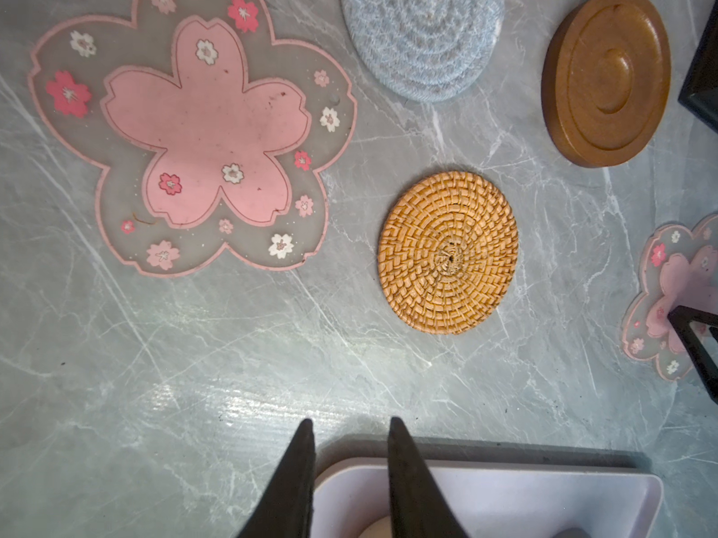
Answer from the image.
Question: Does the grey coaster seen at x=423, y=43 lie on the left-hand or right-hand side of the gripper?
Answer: right

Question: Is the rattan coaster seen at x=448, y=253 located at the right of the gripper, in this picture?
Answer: yes

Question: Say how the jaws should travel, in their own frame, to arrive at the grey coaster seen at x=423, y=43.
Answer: right by 4.2 cm, then up by 11.7 cm, then forward by 15.2 cm

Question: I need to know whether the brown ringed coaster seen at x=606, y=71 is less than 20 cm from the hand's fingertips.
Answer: no

